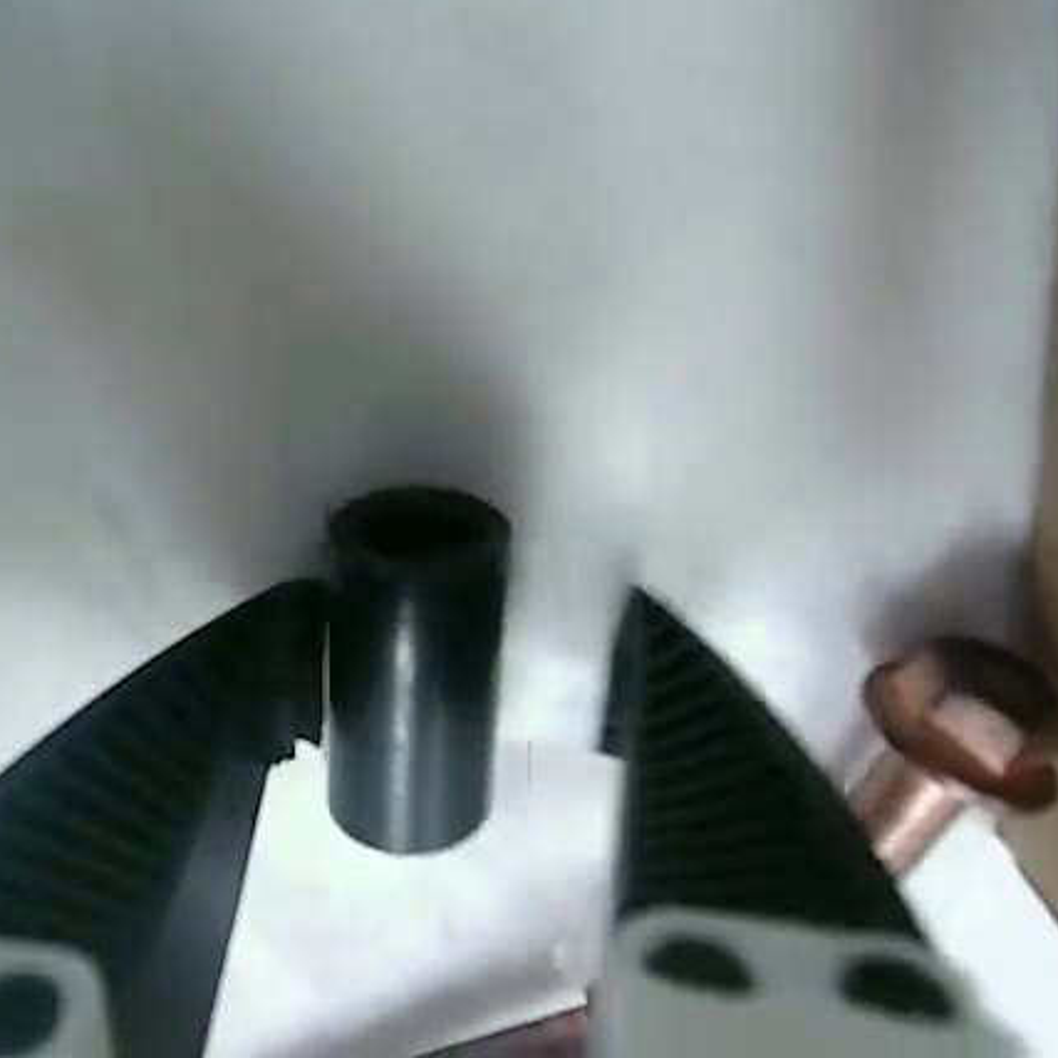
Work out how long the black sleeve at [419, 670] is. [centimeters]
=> 4.3
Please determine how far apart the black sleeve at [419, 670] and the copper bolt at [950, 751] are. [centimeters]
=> 6.3
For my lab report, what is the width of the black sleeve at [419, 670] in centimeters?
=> 2.0
